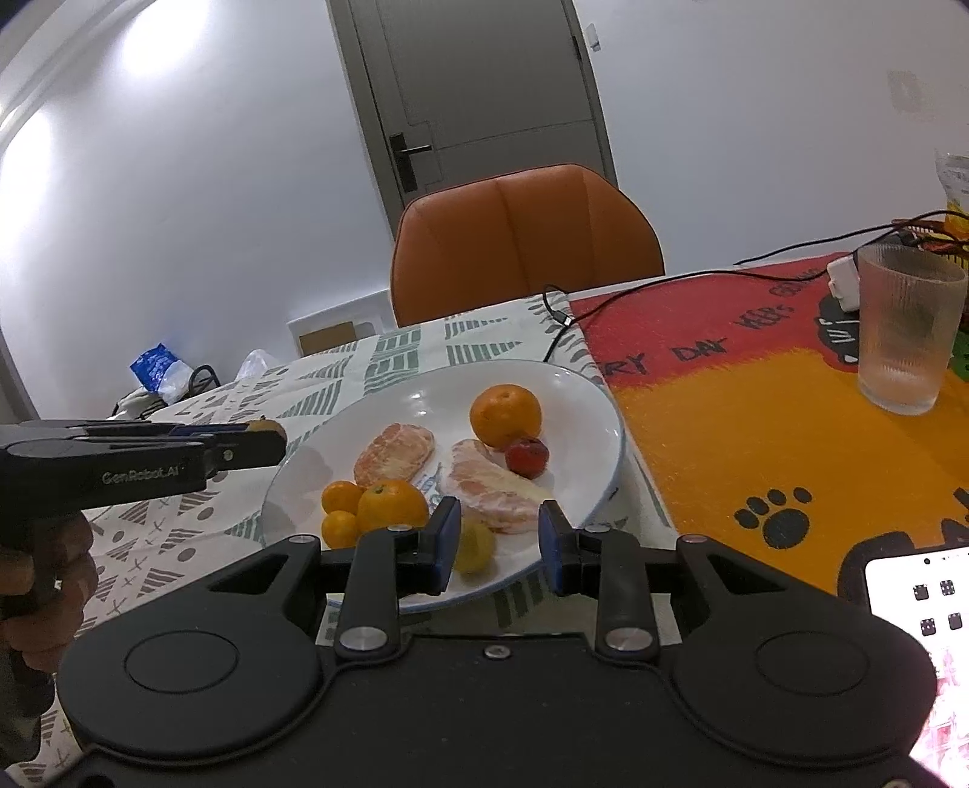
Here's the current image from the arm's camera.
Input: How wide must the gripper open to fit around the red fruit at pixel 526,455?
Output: about 2.4 cm
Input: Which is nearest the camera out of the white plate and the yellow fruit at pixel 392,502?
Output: the yellow fruit
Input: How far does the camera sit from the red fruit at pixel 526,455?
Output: about 24.5 cm
